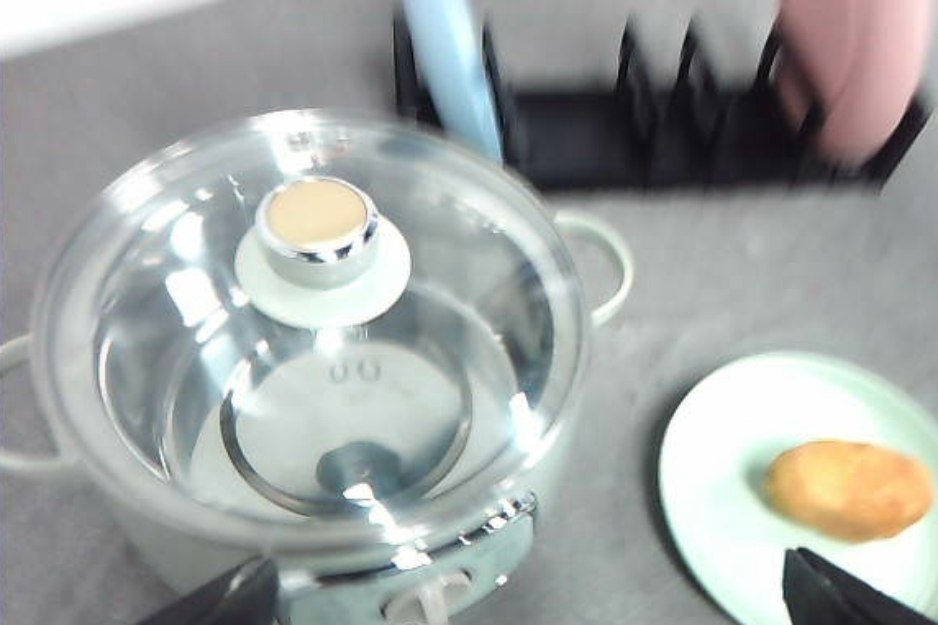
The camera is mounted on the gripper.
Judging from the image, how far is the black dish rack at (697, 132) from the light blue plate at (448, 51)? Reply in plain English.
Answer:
As the crow flies, the black dish rack at (697, 132) to the light blue plate at (448, 51) is 25.5 centimetres.
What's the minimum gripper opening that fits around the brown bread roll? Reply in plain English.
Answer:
A grasp on the brown bread roll requires a jaw opening of about 5.6 centimetres.
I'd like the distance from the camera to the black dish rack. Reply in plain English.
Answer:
The black dish rack has a depth from the camera of 61.9 centimetres.
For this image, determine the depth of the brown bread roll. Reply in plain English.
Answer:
Seen from the camera, the brown bread roll lies at a depth of 42.9 centimetres.
